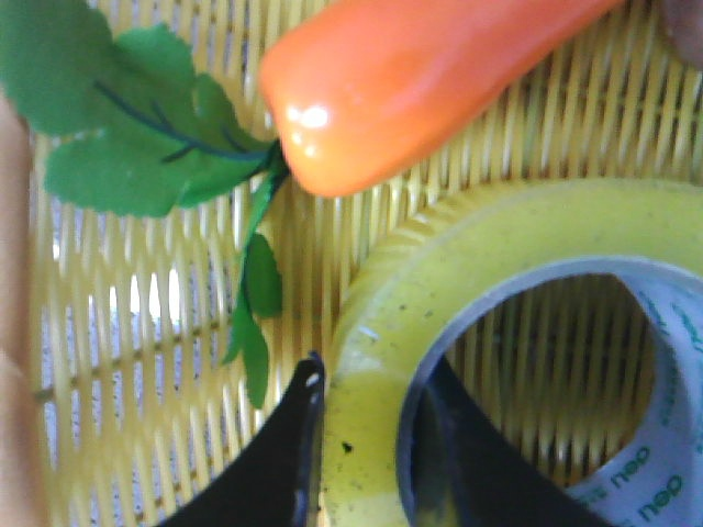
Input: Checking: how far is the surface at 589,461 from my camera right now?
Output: I'd estimate 16.7cm.
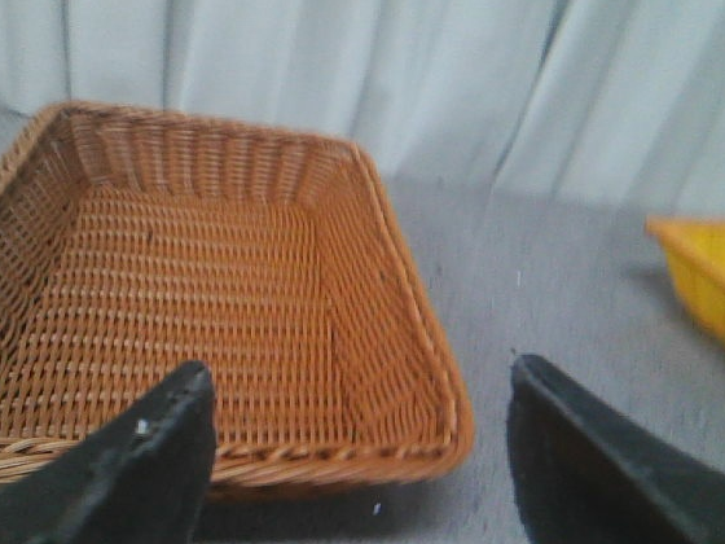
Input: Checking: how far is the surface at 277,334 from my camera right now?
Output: I'd estimate 37.4cm.
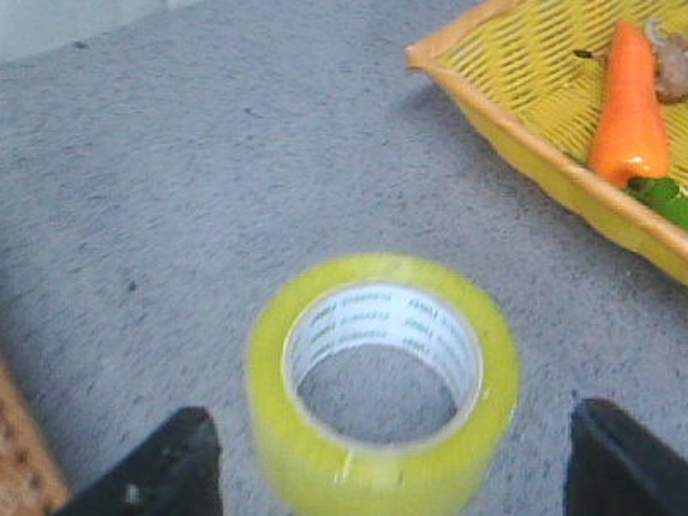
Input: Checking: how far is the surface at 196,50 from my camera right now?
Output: I'd estimate 52.2cm.
